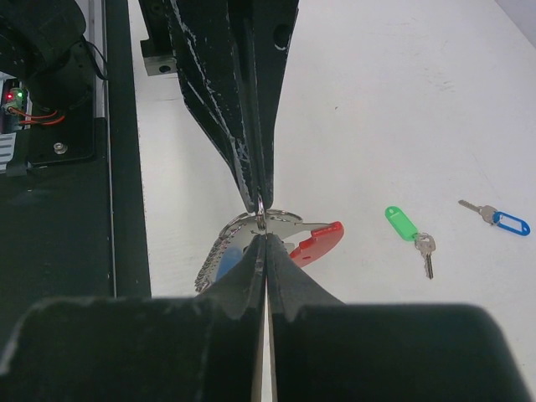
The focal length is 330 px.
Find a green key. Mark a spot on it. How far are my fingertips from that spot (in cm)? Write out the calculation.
Where the fingertips would meet: pixel (265, 244), depth ≈ 14.9 cm
Green key: pixel (397, 218), depth ≈ 39.1 cm
Ahead = object depth - fingertip depth = 39.1 - 14.9 = 24.2 cm
Right of the fingertips ≈ 15.5 cm
Down from the fingertips ≈ -0.2 cm
Distance = √(ahead² + right² + down²) = √(24.2² + 15.5² + (-0.2)²) = 28.7 cm
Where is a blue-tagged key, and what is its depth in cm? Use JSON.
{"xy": [497, 218], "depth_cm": 40.9}
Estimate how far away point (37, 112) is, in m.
0.389
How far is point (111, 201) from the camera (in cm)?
36.4
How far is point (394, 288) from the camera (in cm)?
35.5
